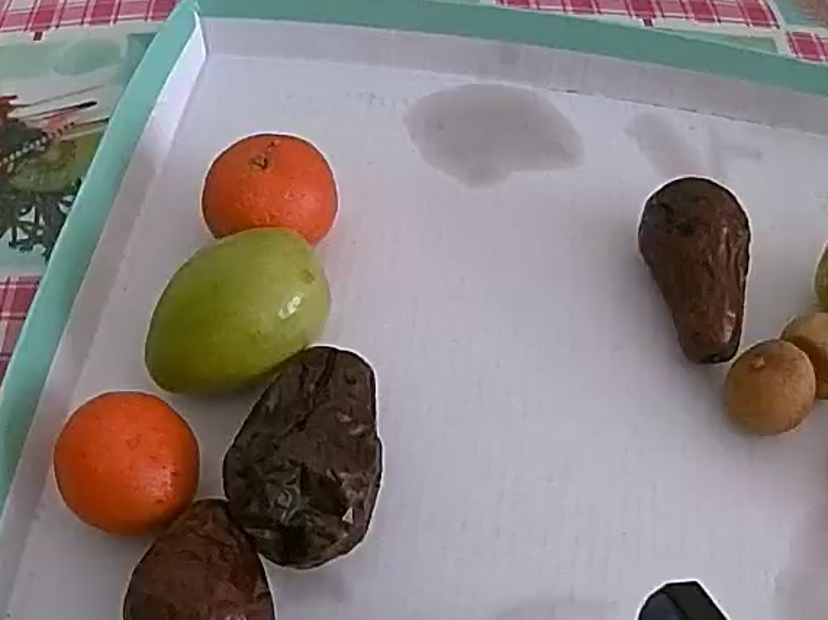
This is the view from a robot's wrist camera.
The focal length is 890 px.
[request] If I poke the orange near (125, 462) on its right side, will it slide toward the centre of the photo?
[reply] No
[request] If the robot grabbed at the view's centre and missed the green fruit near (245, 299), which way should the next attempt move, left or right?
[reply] Left
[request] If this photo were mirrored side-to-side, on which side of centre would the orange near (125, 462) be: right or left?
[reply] Right
